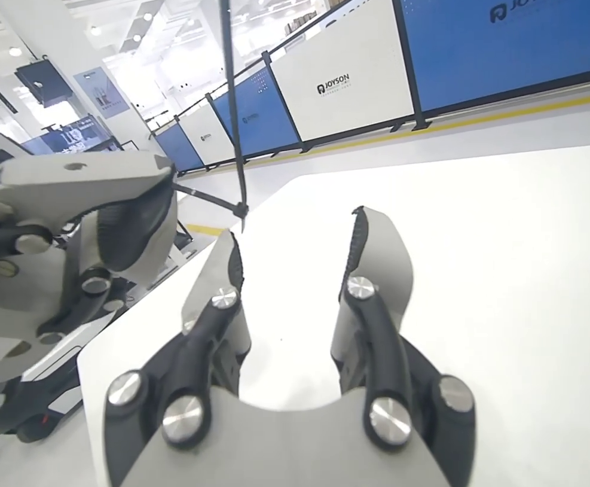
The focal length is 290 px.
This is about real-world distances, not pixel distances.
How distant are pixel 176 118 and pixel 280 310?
4.53m

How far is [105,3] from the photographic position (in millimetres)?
4173

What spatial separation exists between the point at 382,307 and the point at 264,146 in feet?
12.00

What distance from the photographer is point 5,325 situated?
0.10 meters

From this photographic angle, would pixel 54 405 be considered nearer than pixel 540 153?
No

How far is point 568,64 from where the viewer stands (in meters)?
1.56

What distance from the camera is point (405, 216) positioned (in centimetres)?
36.9

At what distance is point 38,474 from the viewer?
4.034 ft

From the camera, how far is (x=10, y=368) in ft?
0.38

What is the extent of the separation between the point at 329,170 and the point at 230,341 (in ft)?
7.86

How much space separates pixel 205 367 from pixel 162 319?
402mm

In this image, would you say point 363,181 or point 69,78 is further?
point 69,78

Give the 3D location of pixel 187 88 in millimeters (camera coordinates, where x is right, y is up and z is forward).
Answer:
(-1973, 2889, 4923)

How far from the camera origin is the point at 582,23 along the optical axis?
55.54 inches

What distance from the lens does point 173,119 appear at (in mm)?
4079

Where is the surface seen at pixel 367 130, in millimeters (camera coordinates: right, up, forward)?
(731, 1110, 2616)

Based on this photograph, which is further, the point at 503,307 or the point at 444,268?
the point at 444,268

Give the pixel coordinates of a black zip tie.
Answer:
(231, 83)
